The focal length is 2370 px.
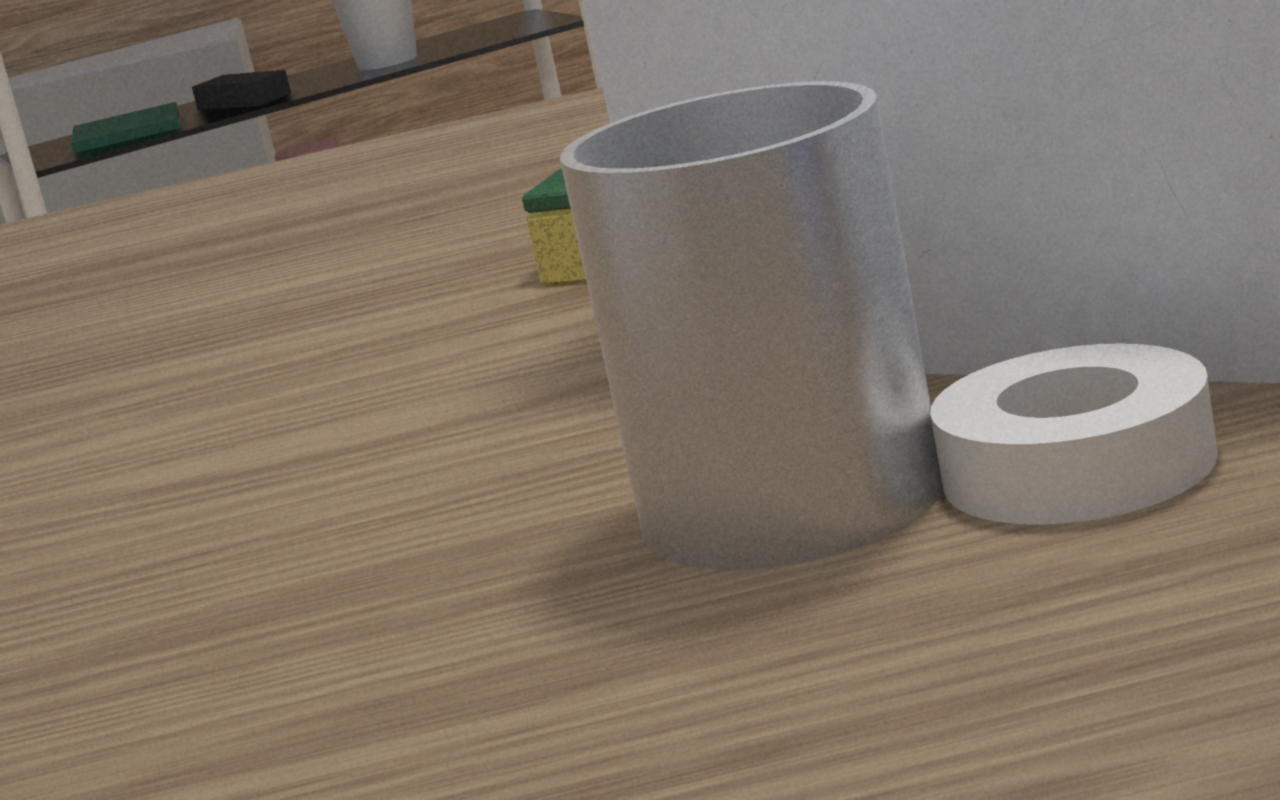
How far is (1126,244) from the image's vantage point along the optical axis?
0.578 meters

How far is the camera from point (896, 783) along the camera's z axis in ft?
1.378

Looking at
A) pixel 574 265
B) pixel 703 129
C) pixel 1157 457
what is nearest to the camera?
pixel 1157 457

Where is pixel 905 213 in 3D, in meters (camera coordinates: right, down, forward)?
(0.069, -0.048, 0.612)

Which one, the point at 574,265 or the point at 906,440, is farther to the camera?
the point at 574,265

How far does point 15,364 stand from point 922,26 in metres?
0.390

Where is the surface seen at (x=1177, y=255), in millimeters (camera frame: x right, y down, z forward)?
(130, -35, 571)

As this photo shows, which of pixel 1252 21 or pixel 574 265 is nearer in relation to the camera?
pixel 1252 21

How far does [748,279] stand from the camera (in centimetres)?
50.3

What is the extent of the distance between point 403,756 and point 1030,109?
0.749 ft

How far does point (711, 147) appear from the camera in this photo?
1.849ft

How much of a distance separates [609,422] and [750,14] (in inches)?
4.55

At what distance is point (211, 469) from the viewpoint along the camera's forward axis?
674 mm

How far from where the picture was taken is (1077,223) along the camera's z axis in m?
0.584

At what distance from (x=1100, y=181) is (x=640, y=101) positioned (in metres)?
0.136

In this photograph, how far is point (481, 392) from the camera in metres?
0.692

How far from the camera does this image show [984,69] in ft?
1.912

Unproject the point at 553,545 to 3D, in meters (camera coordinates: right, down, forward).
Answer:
(-0.021, 0.035, 0.564)

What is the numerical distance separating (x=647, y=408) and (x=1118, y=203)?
5.29 inches

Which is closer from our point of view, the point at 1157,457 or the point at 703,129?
the point at 1157,457

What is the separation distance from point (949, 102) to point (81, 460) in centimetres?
28.6

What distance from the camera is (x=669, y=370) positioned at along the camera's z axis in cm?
51.5

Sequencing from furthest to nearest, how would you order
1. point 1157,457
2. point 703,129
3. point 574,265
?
1. point 574,265
2. point 703,129
3. point 1157,457
